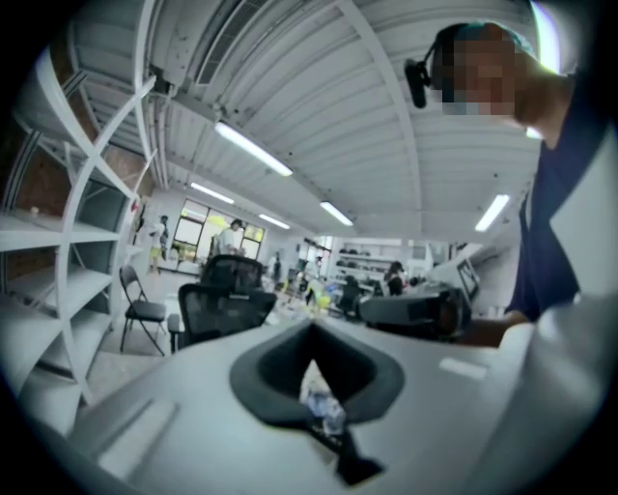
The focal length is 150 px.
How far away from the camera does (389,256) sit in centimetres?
367.0

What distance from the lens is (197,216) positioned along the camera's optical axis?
3849 mm

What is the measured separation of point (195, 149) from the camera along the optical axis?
205.9 cm

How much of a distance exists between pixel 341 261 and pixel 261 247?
231.2 cm

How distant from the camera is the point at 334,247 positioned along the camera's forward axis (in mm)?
4180

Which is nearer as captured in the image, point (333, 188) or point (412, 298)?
point (412, 298)

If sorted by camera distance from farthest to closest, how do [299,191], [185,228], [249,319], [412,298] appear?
1. [185,228]
2. [299,191]
3. [249,319]
4. [412,298]

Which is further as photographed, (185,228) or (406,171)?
(185,228)

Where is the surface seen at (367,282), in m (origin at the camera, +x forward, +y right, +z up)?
(3.698, 1.539, -0.942)

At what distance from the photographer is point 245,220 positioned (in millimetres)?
3970

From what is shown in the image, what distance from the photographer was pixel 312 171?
7.930 ft

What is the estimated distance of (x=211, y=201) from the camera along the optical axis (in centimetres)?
383.4

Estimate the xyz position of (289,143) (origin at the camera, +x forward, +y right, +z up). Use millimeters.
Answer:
(1847, -303, 1520)

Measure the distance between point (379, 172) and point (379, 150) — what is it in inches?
18.02

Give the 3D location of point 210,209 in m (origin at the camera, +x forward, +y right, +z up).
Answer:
(3.989, -3.152, 1.214)

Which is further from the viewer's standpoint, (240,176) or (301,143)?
(240,176)

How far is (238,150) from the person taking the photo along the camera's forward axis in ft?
6.796

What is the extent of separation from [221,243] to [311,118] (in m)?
2.142

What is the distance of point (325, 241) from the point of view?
4187 mm

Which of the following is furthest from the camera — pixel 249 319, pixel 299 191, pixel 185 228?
pixel 185 228

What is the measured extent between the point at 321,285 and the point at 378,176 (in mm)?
2057

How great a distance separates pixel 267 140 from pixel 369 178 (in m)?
1.726

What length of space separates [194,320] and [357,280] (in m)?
3.798
